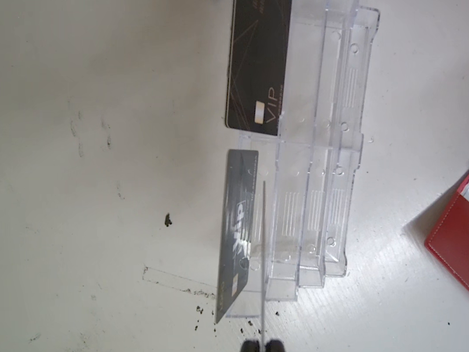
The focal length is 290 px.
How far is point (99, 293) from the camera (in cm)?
26.8
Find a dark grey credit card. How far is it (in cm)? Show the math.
Location: (242, 160)
Edges: (230, 305), (243, 149)
Apparent size = √((243 − 230)² + (305 − 149)²) = 157 px
Actual size ≈ 8.3 cm
Distance = focal length × actual size ÷ apparent size = 290 × 8.3 ÷ 157 = 15.3 cm
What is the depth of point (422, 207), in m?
0.275
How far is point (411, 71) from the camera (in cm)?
25.8
